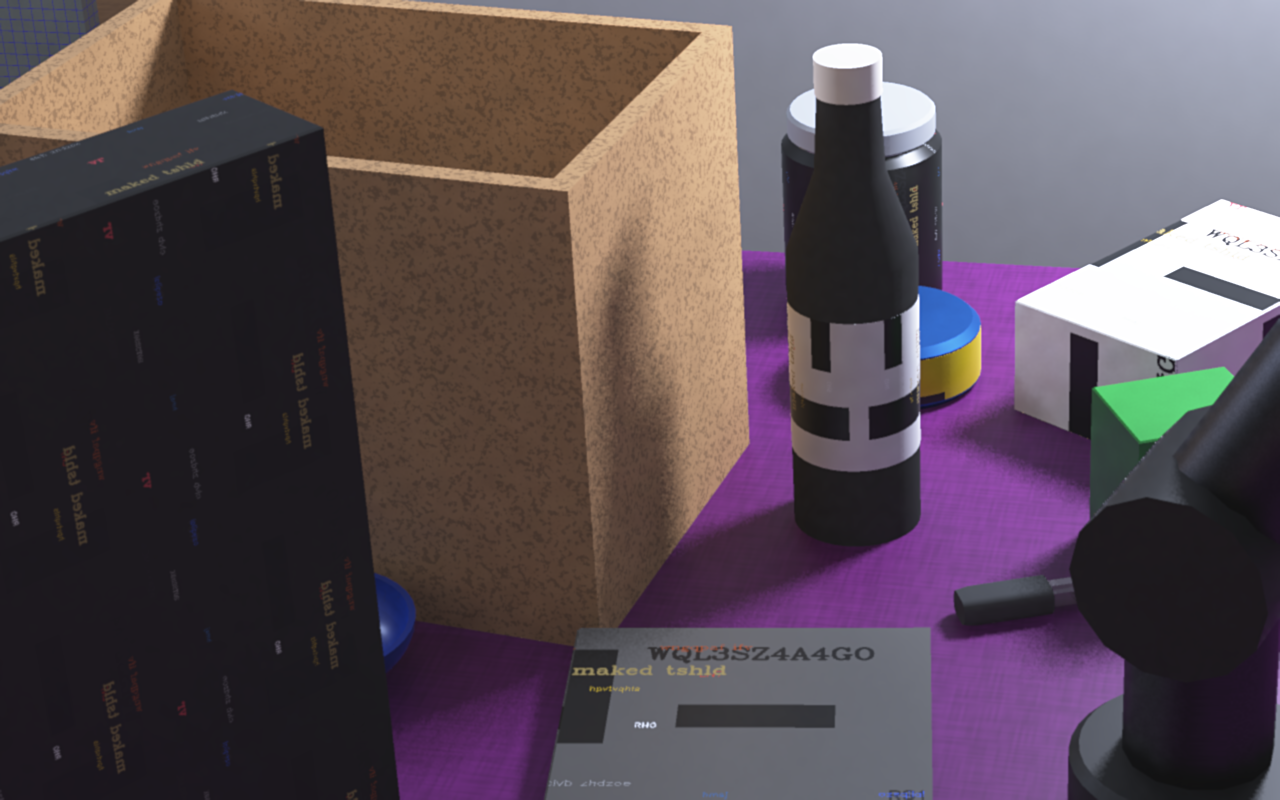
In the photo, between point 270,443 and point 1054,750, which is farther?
point 1054,750

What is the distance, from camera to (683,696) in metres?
1.173

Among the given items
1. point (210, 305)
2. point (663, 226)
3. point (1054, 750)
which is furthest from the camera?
point (663, 226)

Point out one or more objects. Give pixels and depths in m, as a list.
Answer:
- box (1149, 313): 1.368 m

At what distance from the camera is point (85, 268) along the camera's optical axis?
3.000 feet

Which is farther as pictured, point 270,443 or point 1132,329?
point 1132,329

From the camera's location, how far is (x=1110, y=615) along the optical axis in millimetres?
1031

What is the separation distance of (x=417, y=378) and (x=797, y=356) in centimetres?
18.2

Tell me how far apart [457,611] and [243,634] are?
0.840 feet

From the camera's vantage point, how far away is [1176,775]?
106.2 cm

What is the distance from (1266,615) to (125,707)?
404 millimetres

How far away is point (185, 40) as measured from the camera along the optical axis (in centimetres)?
140.3

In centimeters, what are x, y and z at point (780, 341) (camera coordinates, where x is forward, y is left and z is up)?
(150.3, -7.5, 3.1)

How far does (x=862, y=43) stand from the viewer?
1.831 meters

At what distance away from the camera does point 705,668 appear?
1.191 metres

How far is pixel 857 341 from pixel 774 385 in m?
0.203

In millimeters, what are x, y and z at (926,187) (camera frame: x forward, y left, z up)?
(1487, -152, 113)

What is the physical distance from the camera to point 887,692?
1.167 meters
